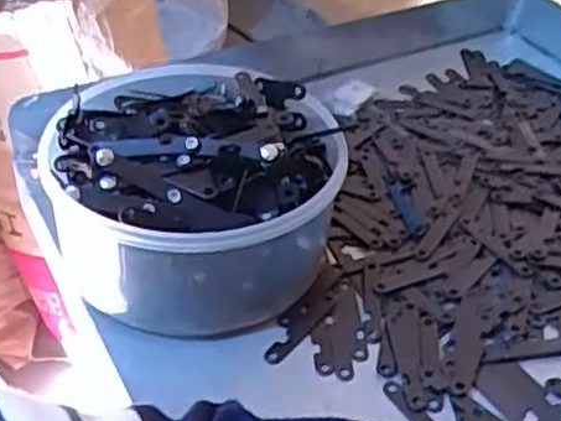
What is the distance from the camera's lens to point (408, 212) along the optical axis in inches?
18.31

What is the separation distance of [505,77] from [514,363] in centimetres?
27.7

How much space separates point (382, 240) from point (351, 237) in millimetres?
17

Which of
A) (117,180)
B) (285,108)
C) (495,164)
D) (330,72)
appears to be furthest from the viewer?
(330,72)

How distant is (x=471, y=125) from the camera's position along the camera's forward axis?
54.2 centimetres

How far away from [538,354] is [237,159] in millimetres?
169

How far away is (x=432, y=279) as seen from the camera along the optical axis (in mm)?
423

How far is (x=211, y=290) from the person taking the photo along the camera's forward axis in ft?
1.24

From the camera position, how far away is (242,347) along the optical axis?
386mm

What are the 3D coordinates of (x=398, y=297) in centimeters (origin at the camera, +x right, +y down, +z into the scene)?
(5.9, 4.4, 41.3)

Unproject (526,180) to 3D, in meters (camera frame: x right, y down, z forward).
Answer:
(0.147, -0.018, 0.489)

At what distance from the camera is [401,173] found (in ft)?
1.60

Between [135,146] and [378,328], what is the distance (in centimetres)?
14.6

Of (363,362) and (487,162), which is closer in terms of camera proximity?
(363,362)

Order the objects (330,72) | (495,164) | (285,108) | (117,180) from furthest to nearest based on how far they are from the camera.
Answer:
(330,72), (495,164), (285,108), (117,180)

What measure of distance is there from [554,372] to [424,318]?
6.3cm

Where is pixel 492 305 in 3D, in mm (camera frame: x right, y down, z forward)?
(105, 47, 409)

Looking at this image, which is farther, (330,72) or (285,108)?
(330,72)

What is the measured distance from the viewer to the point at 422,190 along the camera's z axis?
1.575 ft

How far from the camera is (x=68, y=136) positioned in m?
0.39

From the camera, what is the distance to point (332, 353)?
0.39 m

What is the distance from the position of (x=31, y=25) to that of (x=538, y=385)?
902 millimetres
